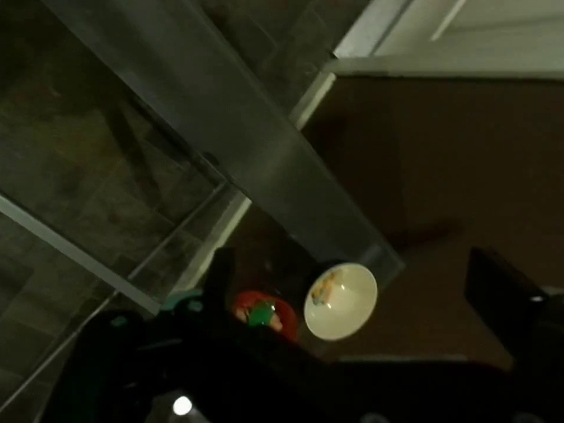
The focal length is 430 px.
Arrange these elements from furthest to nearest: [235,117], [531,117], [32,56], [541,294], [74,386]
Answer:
[32,56], [531,117], [235,117], [541,294], [74,386]

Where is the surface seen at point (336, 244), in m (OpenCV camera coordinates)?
(0.086, 0.051, 0.680)

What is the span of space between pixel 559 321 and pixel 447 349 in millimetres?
544

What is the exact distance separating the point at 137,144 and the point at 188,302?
1.20 m

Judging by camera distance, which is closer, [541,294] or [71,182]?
[541,294]

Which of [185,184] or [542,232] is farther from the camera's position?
[185,184]

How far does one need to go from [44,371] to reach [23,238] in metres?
0.45

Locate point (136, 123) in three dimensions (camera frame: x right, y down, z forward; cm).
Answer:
(-41.1, -24.8, 120.7)

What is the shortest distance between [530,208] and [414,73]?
46.7 centimetres

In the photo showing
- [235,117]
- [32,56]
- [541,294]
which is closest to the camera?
[541,294]

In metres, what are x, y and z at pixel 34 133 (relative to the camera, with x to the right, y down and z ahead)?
(-0.645, -0.204, 1.109)

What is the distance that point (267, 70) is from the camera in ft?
4.42

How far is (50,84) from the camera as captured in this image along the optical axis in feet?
3.58

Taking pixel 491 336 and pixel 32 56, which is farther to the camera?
pixel 32 56

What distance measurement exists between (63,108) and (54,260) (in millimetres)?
433

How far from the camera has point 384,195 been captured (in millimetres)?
844

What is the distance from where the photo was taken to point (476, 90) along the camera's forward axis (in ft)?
2.60

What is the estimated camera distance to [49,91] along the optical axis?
3.589ft

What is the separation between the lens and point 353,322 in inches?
26.96

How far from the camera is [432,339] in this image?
0.63 meters

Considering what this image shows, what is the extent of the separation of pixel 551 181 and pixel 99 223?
1.11m

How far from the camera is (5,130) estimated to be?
1.08 m

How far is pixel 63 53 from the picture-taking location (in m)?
1.08
